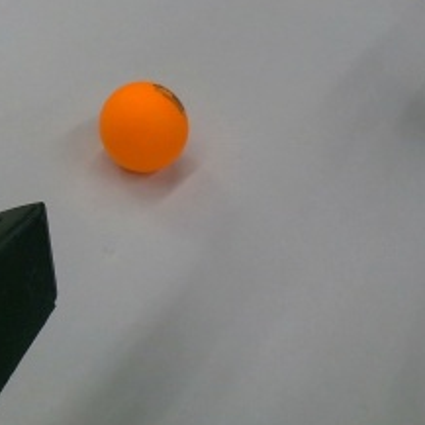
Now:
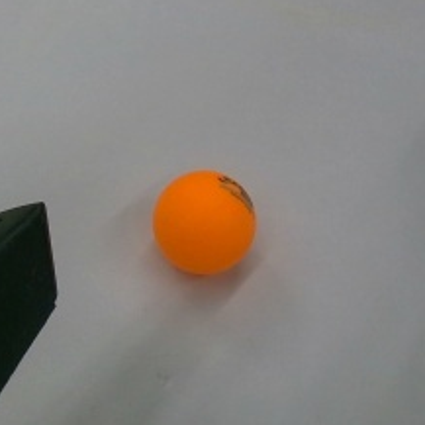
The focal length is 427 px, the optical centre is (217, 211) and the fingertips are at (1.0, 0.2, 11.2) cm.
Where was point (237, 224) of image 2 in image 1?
[170, 122]
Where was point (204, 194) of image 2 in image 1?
[141, 99]
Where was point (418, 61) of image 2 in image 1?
[345, 19]
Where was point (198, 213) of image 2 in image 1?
[136, 112]
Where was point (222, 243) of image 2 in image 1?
[157, 138]
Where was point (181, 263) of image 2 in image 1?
[124, 161]
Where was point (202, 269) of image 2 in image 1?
[143, 166]
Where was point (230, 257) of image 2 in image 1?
[167, 154]
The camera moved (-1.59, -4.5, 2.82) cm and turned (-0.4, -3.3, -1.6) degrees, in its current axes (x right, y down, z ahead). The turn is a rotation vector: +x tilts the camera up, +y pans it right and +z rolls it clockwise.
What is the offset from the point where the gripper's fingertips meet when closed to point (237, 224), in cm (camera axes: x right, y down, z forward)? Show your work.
Same point in image 1: (170, 122)
Lens distortion: small
With the camera's turn undone = (170, 122) rotated by (0.4, 3.3, 1.6) degrees = (197, 118)
Disparity in y = 118 − 224 = -106 px
Pixels from centre = 118 − 211 = -93 px
Depth = (focal length × move down − pixels from centre × move ahead) / disparity = (427 × (-4.5) − (-93) × 2.82) / (-106) = (-1921.5 − (-262.26)) / (-106) = -1659.24 / (-106) = 15.7 cm
Right of the camera = (x − centre x) × depth / focal length = (237 − 217) × 15.7 / 427 = 0.7 cm
Down from the camera = (y − centre y) × depth / focal length = (224 − 211) × 15.7 / 427 = 0.5 cm
From the fingertips = (right, down, depth) − fingertips = (0.7, 0.5, 15.7) − (1.0, 0.2, 11.2) = (-0.3, 0.3, 4.5) cm
Between the fingers? no
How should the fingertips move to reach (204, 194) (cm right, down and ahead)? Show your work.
Same point in image 1: (141, 99)
Lens distortion: small
With the camera's turn undone = (141, 99) rotated by (0.4, 3.3, 1.6) degrees = (169, 95)
Disparity in y = 95 − 194 = -99 px
Pixels from centre = 95 − 211 = -116 px
Depth = (focal length × move down − pixels from centre × move ahead) / disparity = (427 × (-4.5) − (-116) × 2.82) / (-99) = (-1921.5 − (-327.12)) / (-99) = -1594.38 / (-99) = 16.1 cm
Right of the camera = (x − centre x) × depth / focal length = (204 − 217) × 16.1 / 427 = -0.5 cm
Down from the camera = (y − centre y) × depth / focal length = (194 − 211) × 16.1 / 427 = -0.6 cm
From the fingertips = (right, down, depth) − fingertips = (-0.5, -0.6, 16.1) − (1.0, 0.2, 11.2) = (-1.5, -0.8, 4.9) cm
Between the fingers? no
